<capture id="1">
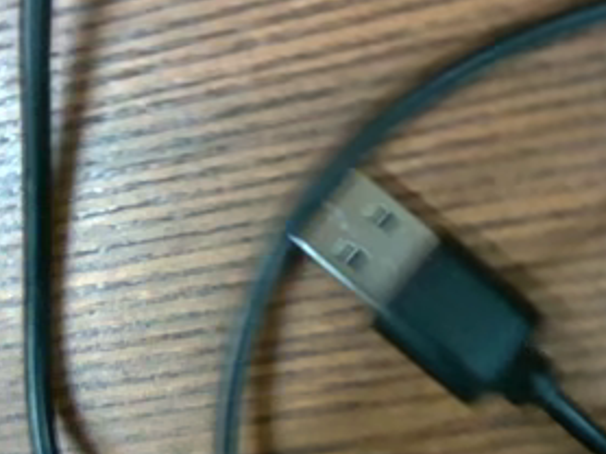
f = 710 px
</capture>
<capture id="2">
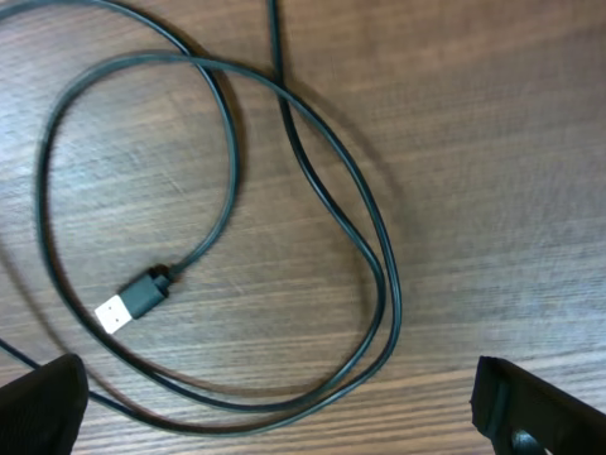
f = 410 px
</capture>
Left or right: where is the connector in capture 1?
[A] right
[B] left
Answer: A
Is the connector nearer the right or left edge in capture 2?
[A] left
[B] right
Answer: A
